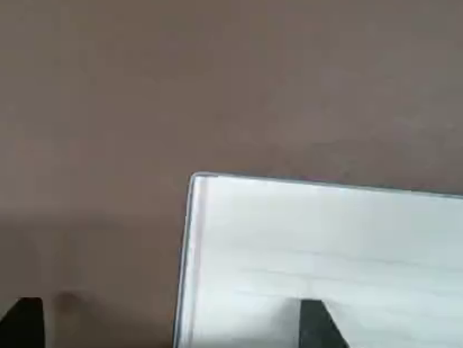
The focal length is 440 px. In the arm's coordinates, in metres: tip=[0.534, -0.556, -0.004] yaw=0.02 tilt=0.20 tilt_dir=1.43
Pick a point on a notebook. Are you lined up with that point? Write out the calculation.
Notebook: at (434, 282)
Where the gripper would land: (174, 305)
Offset right in the picture ≈ 0.088 m
Offset up in the picture ≈ 0.010 m
Picture right, in the arm's axes = (cos(yaw), sin(yaw)) = (cos(0.02), sin(0.02)) = (1.000, 0.020)
Picture up, in the arm's axes = (-sin(yaw), cos(yaw)) = (-0.020, 1.000)
Move = offset right * picture right + offset up * picture up = 0.088 * (1.000, 0.020) + 0.010 * (-0.020, 1.000) = (0.088, 0.012) m
New position = tip + move = (0.534, -0.556) + (0.088, 0.012) = (0.622, -0.544) m
Length of the move = sqrt(0.088^2 + 0.012^2) = 0.089 m
Lined up (within 0.02 m)? 0.089 >= 0.02, so no
